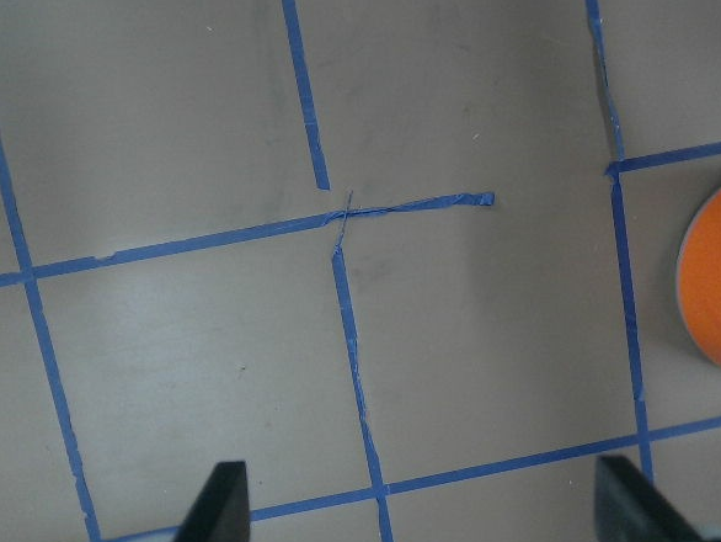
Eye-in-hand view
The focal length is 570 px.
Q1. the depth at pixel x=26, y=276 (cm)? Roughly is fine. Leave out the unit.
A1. 46

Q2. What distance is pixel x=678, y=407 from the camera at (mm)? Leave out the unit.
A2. 496

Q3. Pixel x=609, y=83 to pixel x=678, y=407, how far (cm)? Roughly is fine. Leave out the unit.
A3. 29

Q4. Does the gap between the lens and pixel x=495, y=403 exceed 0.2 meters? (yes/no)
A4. yes

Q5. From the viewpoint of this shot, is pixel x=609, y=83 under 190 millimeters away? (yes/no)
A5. no

